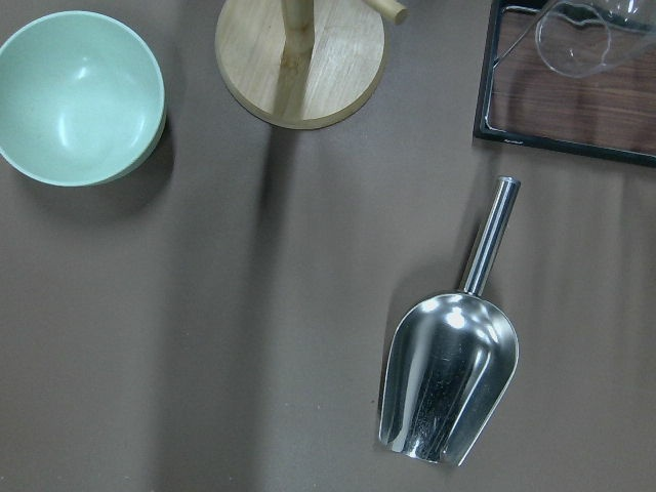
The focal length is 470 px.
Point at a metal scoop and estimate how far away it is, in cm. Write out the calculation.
Location: (452, 363)
Endpoints: (426, 299), (517, 351)
Size in pixels = √((517 - 426)² + (351 - 299)²) = 105 px
True size ≈ 8.0 cm
Distance = focal length × true size / size in pixels = 470 × 8.0 / 105 = 35.8 cm
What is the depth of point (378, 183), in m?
0.41
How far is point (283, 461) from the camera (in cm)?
39.3
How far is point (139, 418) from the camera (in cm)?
39.2
